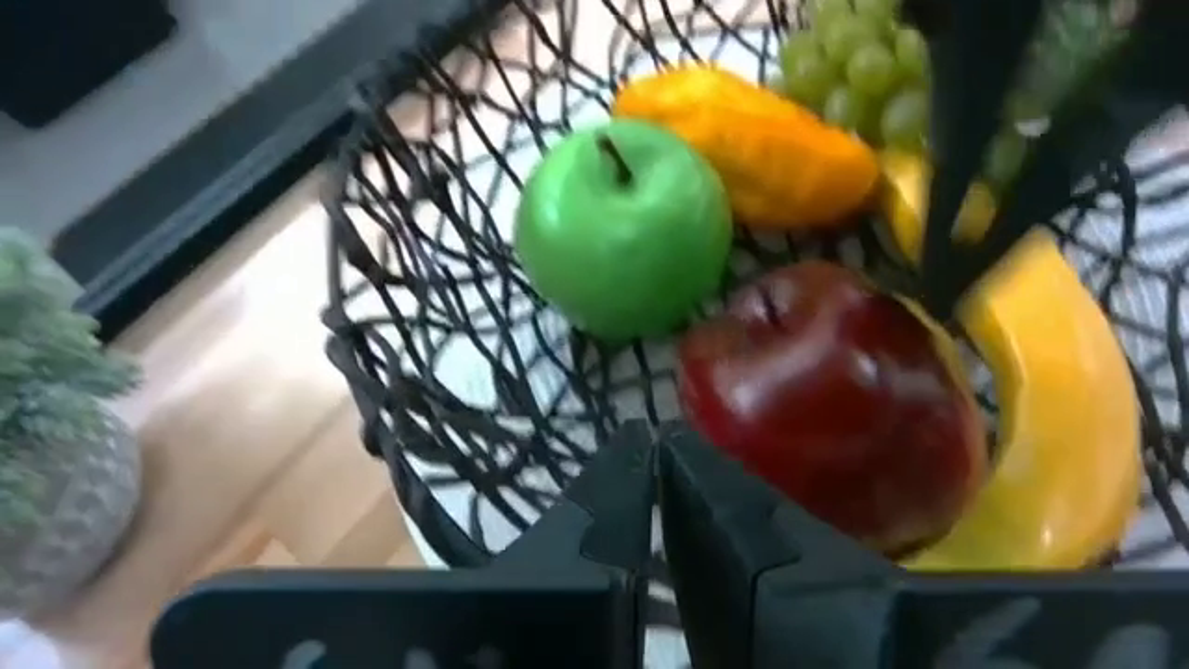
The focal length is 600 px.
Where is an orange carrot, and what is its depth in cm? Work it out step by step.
Location: (762, 138)
Endpoints: (629, 83), (855, 213)
Apparent span = sqrt((855 - 629)**2 + (213 - 83)**2) = 261 px
True span ~ 10.6 cm
Distance = focal length * true span / apparent span = 600 * 10.6 / 261 = 24.4 cm
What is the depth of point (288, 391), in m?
0.279
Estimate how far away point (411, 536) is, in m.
0.236
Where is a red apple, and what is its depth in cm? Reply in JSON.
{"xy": [838, 402], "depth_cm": 13.7}
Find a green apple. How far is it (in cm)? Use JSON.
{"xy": [623, 222], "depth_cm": 19.8}
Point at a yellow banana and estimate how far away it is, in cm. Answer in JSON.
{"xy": [1050, 402], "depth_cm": 16.2}
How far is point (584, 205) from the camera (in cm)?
20.0
